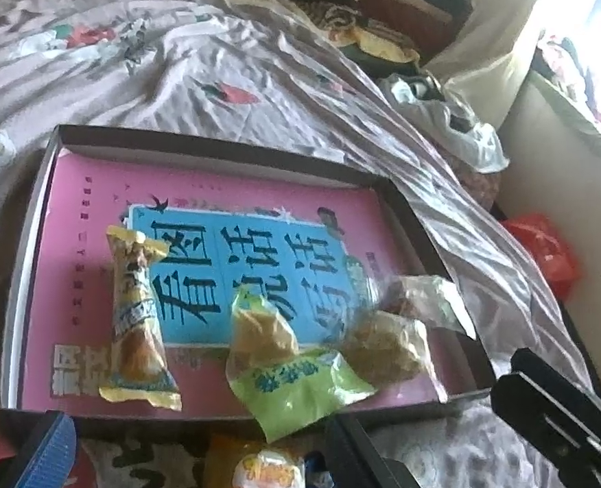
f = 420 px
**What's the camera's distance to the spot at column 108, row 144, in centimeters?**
30.1

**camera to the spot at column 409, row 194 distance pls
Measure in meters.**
0.470

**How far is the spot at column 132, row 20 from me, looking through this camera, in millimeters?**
573

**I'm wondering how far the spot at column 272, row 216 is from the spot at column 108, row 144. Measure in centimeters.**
14.2

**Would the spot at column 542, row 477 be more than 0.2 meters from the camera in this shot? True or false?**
True

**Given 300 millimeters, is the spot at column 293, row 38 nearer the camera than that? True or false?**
False

